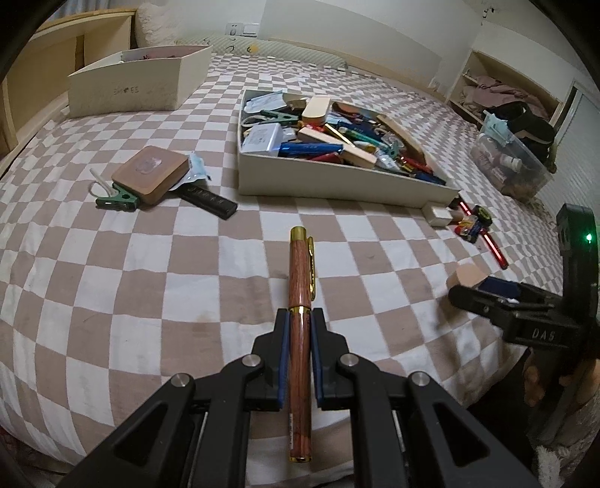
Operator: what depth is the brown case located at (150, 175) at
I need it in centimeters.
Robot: 17.9 centimeters.
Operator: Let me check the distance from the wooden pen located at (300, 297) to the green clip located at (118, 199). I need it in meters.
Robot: 0.192 meters.
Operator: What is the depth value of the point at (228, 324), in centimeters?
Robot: 13.9 centimeters.
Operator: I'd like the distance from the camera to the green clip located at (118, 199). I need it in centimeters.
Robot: 16.4 centimeters.
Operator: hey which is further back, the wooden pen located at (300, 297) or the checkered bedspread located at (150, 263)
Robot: The checkered bedspread.
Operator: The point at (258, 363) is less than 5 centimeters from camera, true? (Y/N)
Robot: N.
